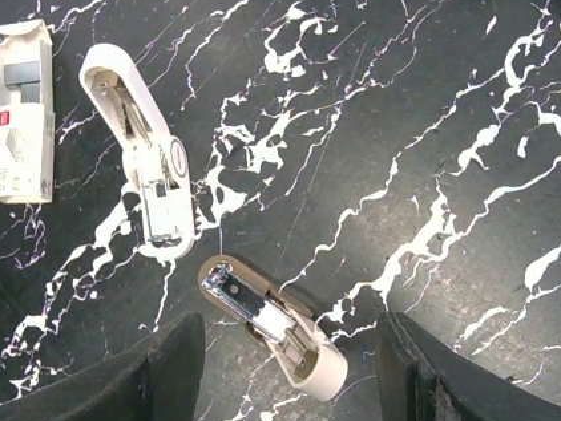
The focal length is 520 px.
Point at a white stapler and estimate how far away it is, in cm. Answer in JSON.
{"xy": [145, 152], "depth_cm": 28.1}
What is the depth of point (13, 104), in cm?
29.6
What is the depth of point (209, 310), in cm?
29.5
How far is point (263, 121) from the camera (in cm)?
29.5
